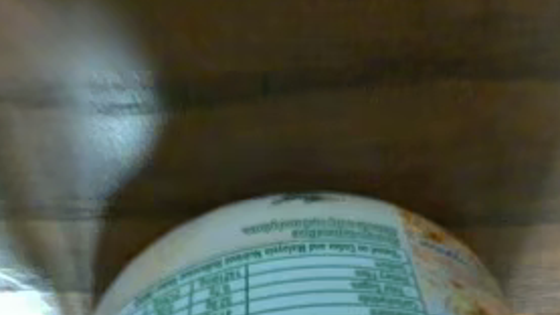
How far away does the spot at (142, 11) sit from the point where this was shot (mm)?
80 mm
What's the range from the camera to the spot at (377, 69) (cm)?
9 cm
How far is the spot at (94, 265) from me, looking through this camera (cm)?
10 cm
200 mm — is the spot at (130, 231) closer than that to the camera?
yes
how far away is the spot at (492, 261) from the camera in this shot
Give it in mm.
104 mm
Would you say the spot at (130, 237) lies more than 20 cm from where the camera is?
no
